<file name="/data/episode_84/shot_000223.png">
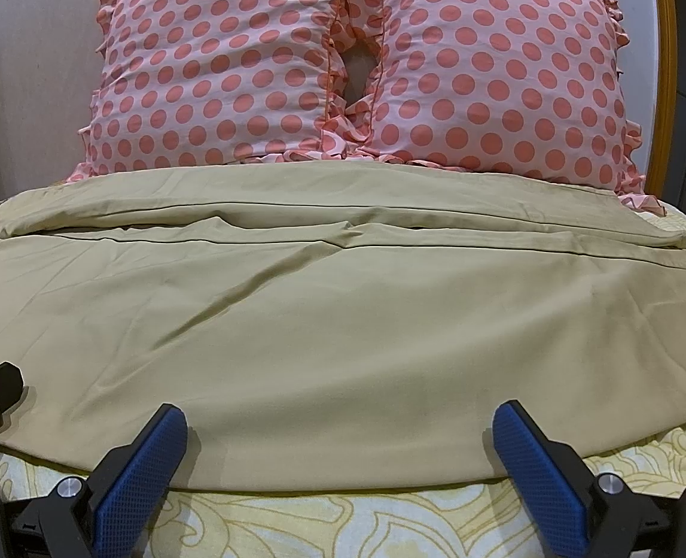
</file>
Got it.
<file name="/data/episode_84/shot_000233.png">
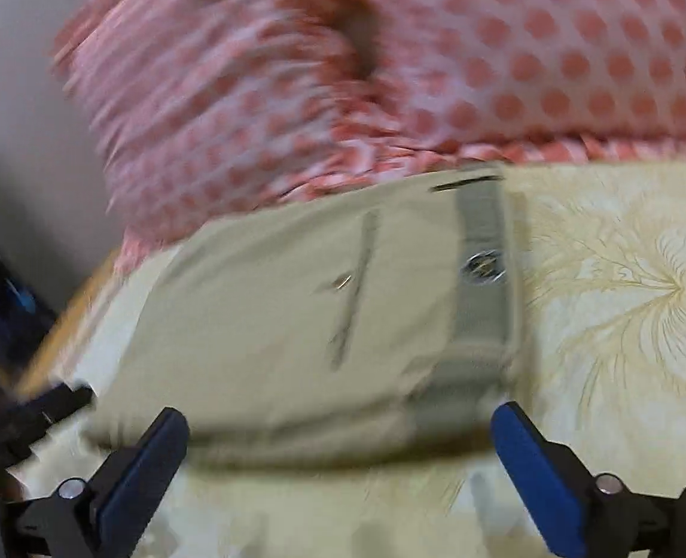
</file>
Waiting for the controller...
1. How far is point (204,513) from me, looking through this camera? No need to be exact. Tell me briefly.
It's about 17 centimetres away.
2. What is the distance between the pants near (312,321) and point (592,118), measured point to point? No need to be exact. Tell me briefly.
The distance is about 30 centimetres.
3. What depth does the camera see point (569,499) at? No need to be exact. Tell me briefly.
6 centimetres.
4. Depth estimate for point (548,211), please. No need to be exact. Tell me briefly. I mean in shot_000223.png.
Depth: 29 centimetres.
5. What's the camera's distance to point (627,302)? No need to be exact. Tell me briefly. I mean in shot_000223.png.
Point (627,302) sits about 16 centimetres away.
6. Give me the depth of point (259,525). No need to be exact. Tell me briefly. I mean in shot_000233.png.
Its depth is about 16 centimetres.
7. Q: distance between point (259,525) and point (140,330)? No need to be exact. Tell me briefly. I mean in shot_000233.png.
Around 23 centimetres, point to point.
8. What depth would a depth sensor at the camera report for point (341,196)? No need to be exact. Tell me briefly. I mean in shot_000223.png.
Somewhere near 30 centimetres.
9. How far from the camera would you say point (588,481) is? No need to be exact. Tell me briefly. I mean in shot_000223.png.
Approximately 6 centimetres.
